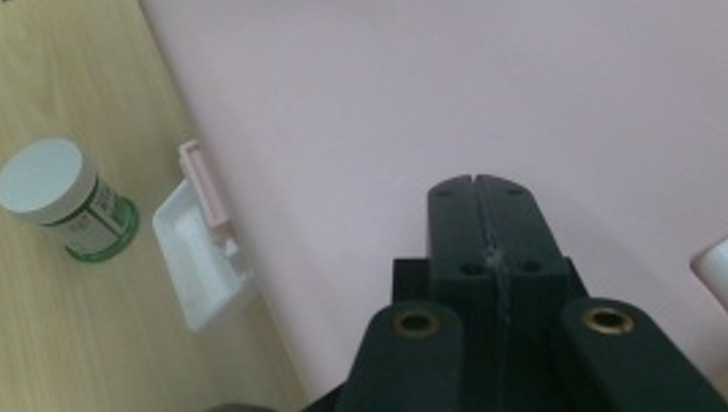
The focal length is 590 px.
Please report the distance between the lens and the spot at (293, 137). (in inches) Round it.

Approx. 5in.

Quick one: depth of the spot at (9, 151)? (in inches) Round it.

Approx. 15in.

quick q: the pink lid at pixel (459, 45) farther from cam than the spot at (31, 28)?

No.

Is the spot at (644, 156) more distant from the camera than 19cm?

No.

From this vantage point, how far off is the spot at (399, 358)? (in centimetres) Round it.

Approx. 6cm.

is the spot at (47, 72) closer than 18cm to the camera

No.

